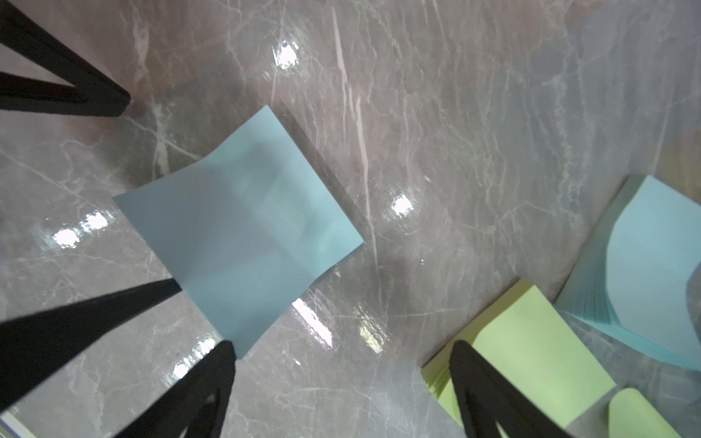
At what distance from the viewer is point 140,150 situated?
0.417ft

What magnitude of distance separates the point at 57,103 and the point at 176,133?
41mm

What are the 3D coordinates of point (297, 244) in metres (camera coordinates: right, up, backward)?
(-0.023, -0.015, -0.126)

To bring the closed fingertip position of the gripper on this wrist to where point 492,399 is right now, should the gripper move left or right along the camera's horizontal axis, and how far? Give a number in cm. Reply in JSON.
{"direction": "right", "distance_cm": 4.2}

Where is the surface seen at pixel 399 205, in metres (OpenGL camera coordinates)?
(0.030, 0.004, -0.132)

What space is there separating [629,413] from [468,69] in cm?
21.0

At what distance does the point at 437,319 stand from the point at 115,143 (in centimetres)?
19.4

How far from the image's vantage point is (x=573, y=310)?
12.8cm

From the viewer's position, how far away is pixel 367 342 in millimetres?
141

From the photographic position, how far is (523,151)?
0.422 ft

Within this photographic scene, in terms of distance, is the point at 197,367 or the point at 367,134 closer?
the point at 197,367

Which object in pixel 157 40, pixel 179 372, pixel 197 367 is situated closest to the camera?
pixel 197 367

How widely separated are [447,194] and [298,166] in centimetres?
7.9

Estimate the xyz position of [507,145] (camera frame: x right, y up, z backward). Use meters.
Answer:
(0.086, 0.033, -0.128)

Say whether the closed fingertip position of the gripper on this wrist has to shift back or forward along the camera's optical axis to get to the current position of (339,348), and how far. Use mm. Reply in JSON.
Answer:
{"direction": "forward", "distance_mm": 47}

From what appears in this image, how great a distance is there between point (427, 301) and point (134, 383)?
176 mm

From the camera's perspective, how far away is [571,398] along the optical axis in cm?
13.6

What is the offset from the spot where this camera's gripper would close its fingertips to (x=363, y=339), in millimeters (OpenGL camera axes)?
(11, -17, -46)

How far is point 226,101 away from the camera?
124mm

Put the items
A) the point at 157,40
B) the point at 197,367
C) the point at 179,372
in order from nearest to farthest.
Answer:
the point at 197,367
the point at 157,40
the point at 179,372

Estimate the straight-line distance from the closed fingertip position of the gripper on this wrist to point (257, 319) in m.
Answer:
0.044

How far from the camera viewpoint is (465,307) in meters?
0.139

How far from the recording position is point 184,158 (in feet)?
0.419

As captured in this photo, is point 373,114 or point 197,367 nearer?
point 197,367

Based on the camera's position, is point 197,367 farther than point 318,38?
No

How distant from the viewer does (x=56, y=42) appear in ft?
0.287

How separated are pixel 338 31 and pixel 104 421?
245 millimetres
